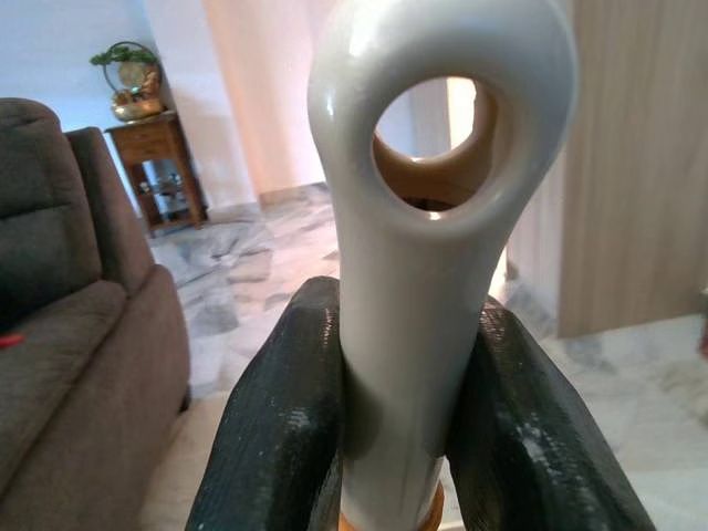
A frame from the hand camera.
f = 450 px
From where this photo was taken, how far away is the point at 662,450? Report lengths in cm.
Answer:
90.4 cm
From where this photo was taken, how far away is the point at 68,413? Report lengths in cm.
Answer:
77.4 cm
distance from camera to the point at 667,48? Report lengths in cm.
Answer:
94.0 cm
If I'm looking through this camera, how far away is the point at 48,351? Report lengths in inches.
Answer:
30.5 in
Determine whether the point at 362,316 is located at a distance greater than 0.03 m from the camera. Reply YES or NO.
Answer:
YES
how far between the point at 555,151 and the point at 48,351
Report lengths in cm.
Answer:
92.5 cm
